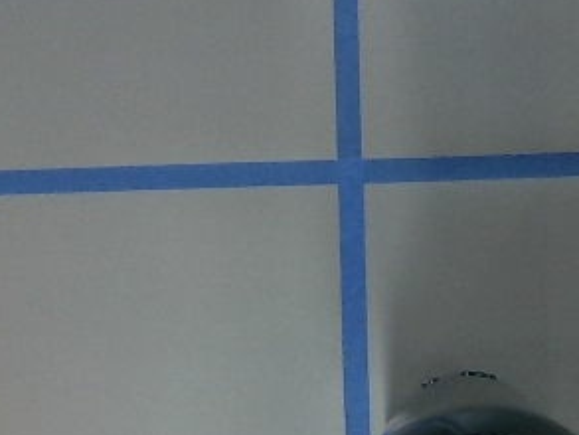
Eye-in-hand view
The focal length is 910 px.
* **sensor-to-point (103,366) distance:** 37.9 cm
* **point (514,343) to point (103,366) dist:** 16.5 cm
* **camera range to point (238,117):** 37.9 cm
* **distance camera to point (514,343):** 35.4 cm
